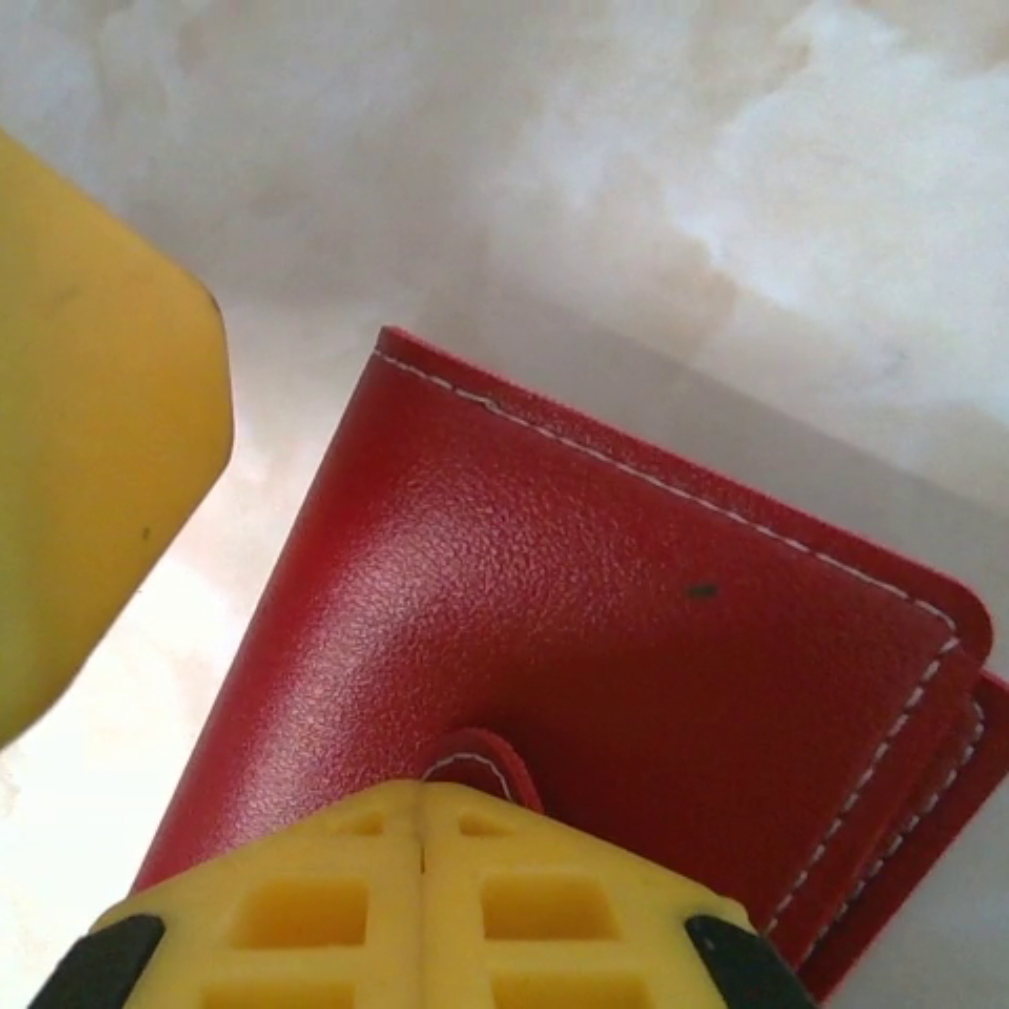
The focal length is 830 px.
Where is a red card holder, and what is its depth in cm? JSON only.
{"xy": [730, 688], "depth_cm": 7.6}
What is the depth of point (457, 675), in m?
0.088
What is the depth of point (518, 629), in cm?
8.5
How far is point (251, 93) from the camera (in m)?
0.113
